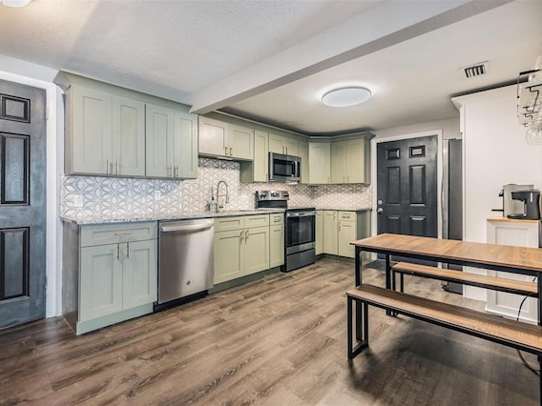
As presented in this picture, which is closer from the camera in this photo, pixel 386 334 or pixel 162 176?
pixel 386 334

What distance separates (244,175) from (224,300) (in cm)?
193

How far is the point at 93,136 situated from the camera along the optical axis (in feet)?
8.61

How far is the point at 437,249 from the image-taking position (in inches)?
75.8

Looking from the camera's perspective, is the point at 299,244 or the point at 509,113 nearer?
the point at 509,113

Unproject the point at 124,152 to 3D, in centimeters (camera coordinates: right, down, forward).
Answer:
(-148, -51, 281)

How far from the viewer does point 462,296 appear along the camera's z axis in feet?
10.4

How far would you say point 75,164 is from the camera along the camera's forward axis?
253cm

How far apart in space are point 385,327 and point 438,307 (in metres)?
0.79

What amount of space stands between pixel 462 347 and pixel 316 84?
2.68 m

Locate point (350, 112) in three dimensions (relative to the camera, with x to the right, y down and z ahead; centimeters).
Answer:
(113, -128, 397)

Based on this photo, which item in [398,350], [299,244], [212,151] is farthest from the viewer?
[299,244]

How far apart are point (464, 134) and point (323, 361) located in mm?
2879

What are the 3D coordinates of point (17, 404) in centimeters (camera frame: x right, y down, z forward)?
(-141, 112, 155)

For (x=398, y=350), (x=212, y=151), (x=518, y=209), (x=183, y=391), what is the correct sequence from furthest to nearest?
(x=212, y=151) → (x=518, y=209) → (x=398, y=350) → (x=183, y=391)

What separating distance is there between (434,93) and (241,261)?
10.0 feet

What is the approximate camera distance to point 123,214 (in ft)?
9.97

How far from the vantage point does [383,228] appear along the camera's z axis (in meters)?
4.95

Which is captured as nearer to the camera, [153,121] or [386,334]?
[386,334]

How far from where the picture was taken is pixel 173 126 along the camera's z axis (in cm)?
320

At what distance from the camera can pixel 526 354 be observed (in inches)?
80.1

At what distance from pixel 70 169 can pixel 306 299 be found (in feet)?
8.80

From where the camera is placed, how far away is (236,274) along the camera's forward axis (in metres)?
3.51
